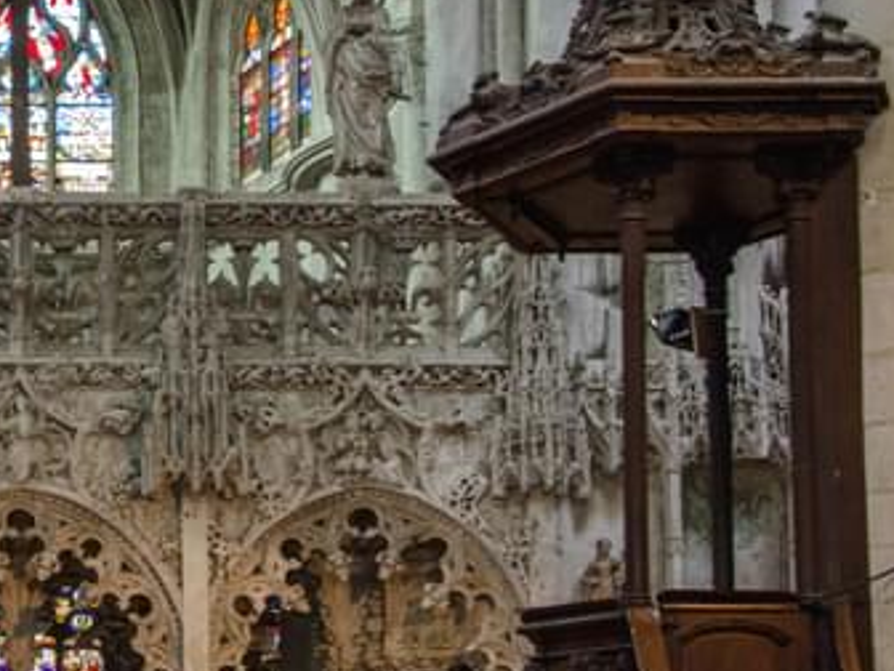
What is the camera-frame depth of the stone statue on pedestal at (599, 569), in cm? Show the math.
Edge pixels: (599, 538), (599, 601)
Physical size across the line of sight ~ 37.6 cm
Size in the image = 601 - 538 = 63 px
Focal length ~ 3510 px
Depth = focal length * physical size / size in the image = 3510 * 37.6 / 63 = 2094.9 cm
